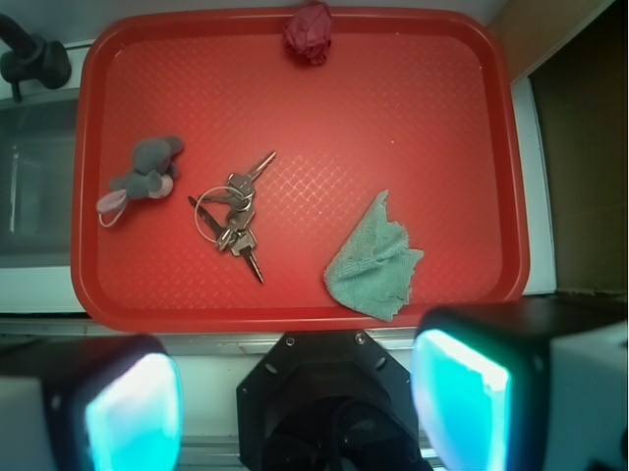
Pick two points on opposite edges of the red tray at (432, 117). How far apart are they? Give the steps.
True size ≈ 40.1 cm
Edges: (74, 172), (520, 167)
Size in pixels = √((520 - 74)² + (172 - 167)²) = 446 px
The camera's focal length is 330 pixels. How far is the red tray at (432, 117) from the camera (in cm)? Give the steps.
Depth = focal length · true size / size in pixels = 330 · 40.1 / 446 = 29.7 cm
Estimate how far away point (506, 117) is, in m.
0.288
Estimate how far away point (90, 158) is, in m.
0.284
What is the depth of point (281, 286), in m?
0.283
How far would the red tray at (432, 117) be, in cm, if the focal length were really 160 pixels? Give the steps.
Depth = focal length · true size / size in pixels = 160 · 40.1 / 446 = 14.4 cm
